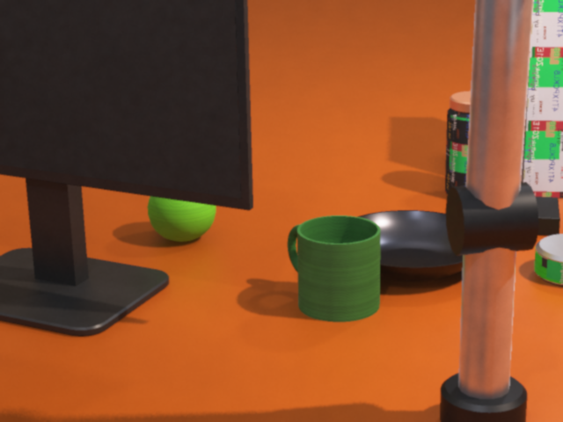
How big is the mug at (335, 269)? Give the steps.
Physical size ≈ 8.8 cm
Endpoints: (295, 269), (379, 269)
Apparent size = 379 − 295 = 84 px
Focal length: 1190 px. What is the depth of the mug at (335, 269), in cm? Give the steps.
Depth = focal length × physical size / apparent size = 1190 × 8.8 / 84 = 124.7 cm
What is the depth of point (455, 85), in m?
2.184
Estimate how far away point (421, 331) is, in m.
1.207
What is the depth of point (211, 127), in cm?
115.5
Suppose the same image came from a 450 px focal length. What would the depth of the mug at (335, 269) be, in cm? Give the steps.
Depth = focal length × physical size / apparent size = 450 × 8.8 / 84 = 47.1 cm
